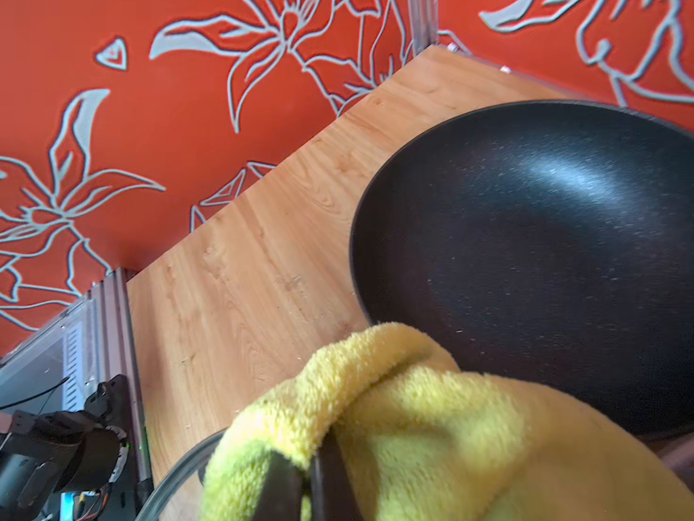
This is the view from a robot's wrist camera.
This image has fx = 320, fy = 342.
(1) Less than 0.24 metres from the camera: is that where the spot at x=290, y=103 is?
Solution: No
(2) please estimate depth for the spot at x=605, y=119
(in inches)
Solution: ~13.3 inches
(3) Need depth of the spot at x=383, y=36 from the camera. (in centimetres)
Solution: ~59.9 centimetres
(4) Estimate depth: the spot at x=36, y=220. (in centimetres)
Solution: ~43.8 centimetres
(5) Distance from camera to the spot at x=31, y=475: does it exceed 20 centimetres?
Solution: Yes
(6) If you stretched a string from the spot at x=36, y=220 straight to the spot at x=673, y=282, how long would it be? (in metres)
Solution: ~0.781 metres
